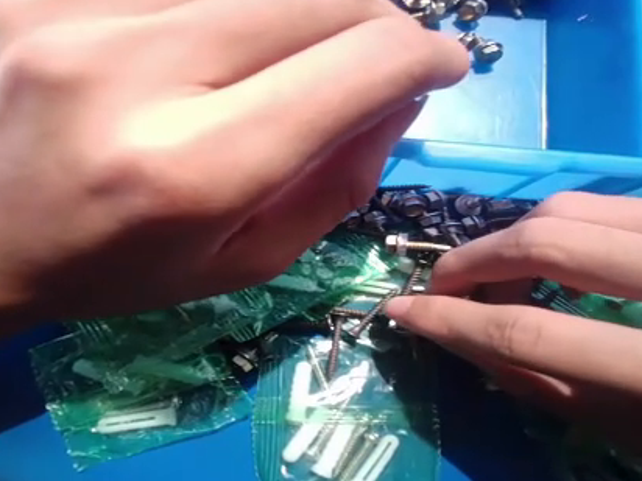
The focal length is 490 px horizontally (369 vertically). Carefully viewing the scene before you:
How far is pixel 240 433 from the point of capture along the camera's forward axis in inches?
6.26

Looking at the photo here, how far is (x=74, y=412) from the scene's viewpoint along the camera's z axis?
0.494ft

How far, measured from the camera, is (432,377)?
0.172 metres

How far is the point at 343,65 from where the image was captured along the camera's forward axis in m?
0.074

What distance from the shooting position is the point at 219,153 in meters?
0.065

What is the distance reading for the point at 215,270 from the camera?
10.6cm

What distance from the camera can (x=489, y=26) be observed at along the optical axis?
0.215 meters

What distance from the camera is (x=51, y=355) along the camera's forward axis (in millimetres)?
149

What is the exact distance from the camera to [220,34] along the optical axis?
0.071 metres
